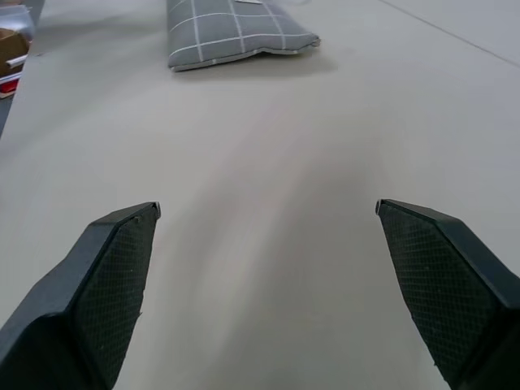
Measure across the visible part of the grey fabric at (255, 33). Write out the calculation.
Actual size ≈ 12.0 cm
Edges: (168, 35), (311, 33)
Apparent size = √((311 − 168)² + (35 − 33)²) = 143 px
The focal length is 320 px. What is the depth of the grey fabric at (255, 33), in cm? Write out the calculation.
Depth = focal length × actual size ÷ apparent size = 320 × 12.0 ÷ 143 = 26.9 cm
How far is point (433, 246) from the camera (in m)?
0.073
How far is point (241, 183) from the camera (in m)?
0.177
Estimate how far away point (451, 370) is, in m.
0.066
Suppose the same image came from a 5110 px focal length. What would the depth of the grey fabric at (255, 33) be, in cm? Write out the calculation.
Depth = focal length × actual size ÷ apparent size = 5110 × 12.0 ÷ 143 = 428.8 cm
